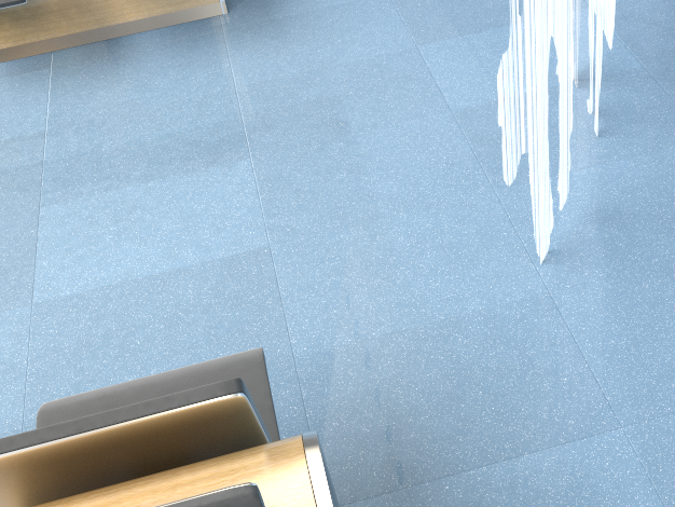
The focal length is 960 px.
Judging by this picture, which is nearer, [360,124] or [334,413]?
[334,413]

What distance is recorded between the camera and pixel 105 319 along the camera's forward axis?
2877 mm

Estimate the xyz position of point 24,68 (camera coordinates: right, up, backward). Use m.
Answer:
(-1.33, 0.79, -4.11)

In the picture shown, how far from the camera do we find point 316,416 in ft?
8.14

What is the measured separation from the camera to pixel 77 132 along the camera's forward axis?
3.67 meters

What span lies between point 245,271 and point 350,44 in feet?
4.38

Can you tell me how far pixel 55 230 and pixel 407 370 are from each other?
1.37 meters

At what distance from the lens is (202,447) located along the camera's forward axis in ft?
5.16

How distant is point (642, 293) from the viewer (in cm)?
262

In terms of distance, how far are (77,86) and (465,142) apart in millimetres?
1667

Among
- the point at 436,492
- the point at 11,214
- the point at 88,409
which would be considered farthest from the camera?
the point at 11,214

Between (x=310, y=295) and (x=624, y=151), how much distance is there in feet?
3.79

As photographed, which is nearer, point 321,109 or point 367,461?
point 367,461

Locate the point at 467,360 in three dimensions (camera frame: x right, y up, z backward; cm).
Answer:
(35, -28, -254)

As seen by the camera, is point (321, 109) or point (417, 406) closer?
point (417, 406)

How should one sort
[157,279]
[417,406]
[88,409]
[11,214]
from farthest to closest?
1. [11,214]
2. [157,279]
3. [417,406]
4. [88,409]

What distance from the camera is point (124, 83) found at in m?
3.89

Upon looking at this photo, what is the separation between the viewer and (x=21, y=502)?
159 centimetres

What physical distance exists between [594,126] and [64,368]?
6.08 ft

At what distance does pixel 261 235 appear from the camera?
10.0 ft

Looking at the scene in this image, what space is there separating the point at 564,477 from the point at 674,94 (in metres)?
1.64

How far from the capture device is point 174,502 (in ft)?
4.21

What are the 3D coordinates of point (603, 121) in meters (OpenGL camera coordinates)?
(0.91, 0.45, -3.23)
